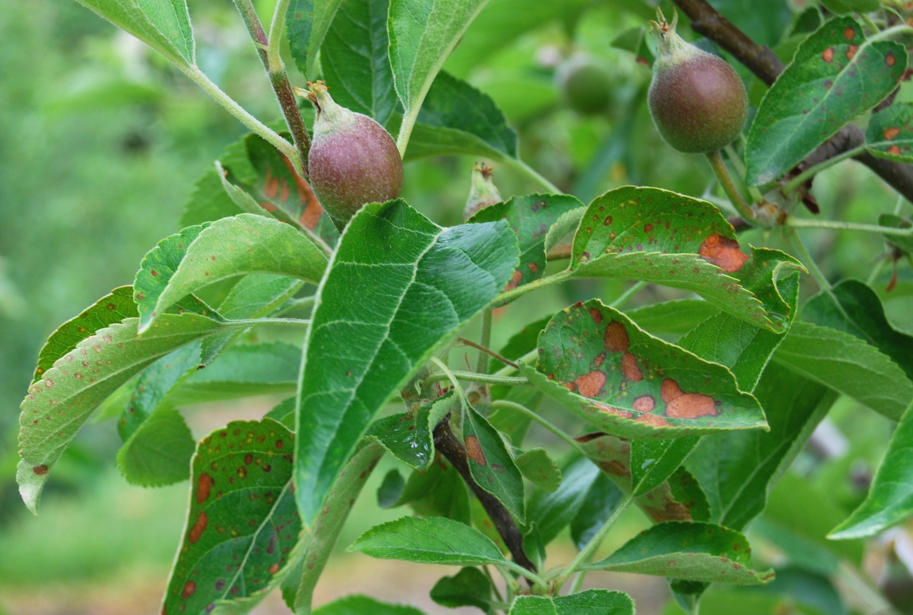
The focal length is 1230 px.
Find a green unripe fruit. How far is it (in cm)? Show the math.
Location: (350, 160)
Edges: (320, 81), (364, 202)
Size in the image = √((364 - 320)² + (202 - 81)²) = 129 px
Real size ≈ 2.7 cm
Depth = focal length × real size / size in the image = 1230 × 2.7 / 129 = 25.7 cm
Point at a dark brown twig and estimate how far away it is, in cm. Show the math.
Location: (484, 495)
Edges: (438, 424), (533, 570)
Size in the image = √((533 - 438)² + (570 - 424)²) = 174 px
Real size ≈ 4.3 cm
Depth = focal length × real size / size in the image = 1230 × 4.3 / 174 = 30.4 cm
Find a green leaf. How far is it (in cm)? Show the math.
Location: (385, 323)
Edges: (295, 484), (465, 224)
Size in the image = √((465 - 295)² + (484 - 224)²) = 311 px
Real size ≈ 5.9 cm
Depth = focal length × real size / size in the image = 1230 × 5.9 / 311 = 23.3 cm
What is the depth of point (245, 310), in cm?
29.3
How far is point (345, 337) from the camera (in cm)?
23.0
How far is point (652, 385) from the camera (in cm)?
25.9
